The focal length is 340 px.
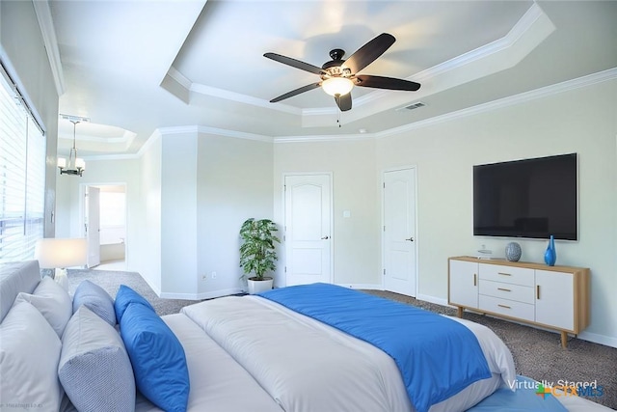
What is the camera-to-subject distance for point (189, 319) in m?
2.35

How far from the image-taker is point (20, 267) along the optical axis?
67.0 inches

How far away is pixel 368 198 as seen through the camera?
18.8 ft

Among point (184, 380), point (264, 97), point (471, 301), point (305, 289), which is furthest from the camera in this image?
point (264, 97)

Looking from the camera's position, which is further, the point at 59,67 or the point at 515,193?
the point at 515,193

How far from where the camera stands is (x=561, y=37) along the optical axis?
2.64m

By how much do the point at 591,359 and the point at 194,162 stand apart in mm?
5164

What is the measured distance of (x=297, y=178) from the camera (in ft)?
19.3

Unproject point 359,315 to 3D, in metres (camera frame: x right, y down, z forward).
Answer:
(0.32, 0.69, 2.14)

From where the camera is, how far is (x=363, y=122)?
4973 millimetres

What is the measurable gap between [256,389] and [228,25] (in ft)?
9.08

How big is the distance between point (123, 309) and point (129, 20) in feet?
6.62

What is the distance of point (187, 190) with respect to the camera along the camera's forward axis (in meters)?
5.23

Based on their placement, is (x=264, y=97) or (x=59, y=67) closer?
(x=59, y=67)

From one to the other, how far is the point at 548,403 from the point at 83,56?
433 centimetres

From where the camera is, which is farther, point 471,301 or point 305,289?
point 471,301

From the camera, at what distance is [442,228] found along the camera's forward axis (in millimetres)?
4707

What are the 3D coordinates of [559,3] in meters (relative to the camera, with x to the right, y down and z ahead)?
(1.68, -1.36, 2.28)

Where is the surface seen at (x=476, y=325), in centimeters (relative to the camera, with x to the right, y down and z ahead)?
(104, 74, 210)

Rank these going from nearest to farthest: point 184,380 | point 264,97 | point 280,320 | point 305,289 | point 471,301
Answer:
point 184,380, point 280,320, point 305,289, point 471,301, point 264,97

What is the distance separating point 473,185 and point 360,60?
8.23ft

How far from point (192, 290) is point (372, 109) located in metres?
3.72

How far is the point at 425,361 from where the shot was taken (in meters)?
1.69
